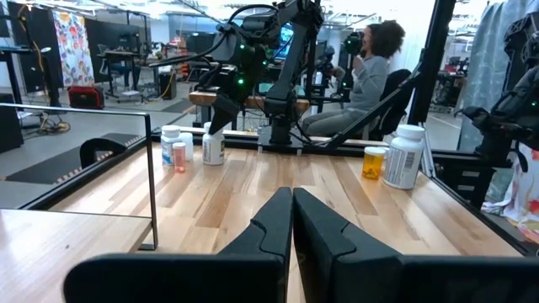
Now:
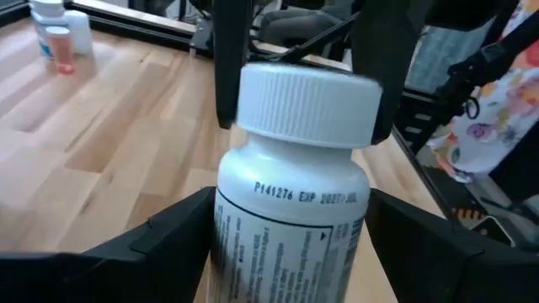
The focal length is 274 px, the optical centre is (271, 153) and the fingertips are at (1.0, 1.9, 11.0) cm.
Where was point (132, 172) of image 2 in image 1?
[238, 226]
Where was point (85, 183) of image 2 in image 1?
[210, 234]
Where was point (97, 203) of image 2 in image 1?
[221, 245]
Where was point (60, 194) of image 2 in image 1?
[197, 241]
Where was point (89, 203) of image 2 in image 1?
[216, 246]
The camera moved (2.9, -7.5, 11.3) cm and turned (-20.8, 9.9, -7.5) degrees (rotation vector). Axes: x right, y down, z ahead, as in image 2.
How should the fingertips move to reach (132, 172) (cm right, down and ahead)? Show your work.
Match in image 1: (238, 226)
Lens distortion: small
Corrected for the turn = (238, 226) rotated by (20.8, -9.9, 7.5) degrees = (187, 117)
Parallax in x = 187 − 132 = 55 px
Pixels from centre = 187 − 271 = -84 px
Depth = (focal length × move right − pixels from centre × move ahead) / parallax = (274 × 2.9 − (-84) × 11.3) / 55 = (794.6 − (-949.2)) / 55 = 1743.8 / 55 = 31.7 cm
Right of the camera = (x − centre x) × depth / focal length = (132 − 271) × 31.7 / 274 = -16.1 cm
Down from the camera = (y − centre y) × depth / focal length = (172 − 153) × 31.7 / 274 = 2.2 cm
Offset = (right, down, depth) − fingertips = (-16.1, 2.2, 31.7) − (1.0, 1.9, 11.0) = (-17.1, 0.3, 20.7) cm
Between the fingers? no
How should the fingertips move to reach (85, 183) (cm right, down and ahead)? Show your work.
Match in image 1: (210, 234)
Lens distortion: small
Corrected for the turn = (210, 234) rotated by (20.8, -9.9, 7.5) degrees = (157, 122)
Parallax in x = 157 − 85 = 72 px
Pixels from centre = 157 − 271 = -114 px
Depth = (focal length × move right − pixels from centre × move ahead) / parallax = (274 × 2.9 − (-114) × 11.3) / 72 = (794.6 − (-1288.2)) / 72 = 2082.8 / 72 = 28.9 cm
Right of the camera ≈ -19.8 cm
Down from the camera ≈ 3.1 cm
Offset = (right, down, depth) − fingertips = (-19.8, 3.1, 28.9) − (1.0, 1.9, 11.0) = (-20.8, 1.2, 17.9) cm
Between the fingers? no
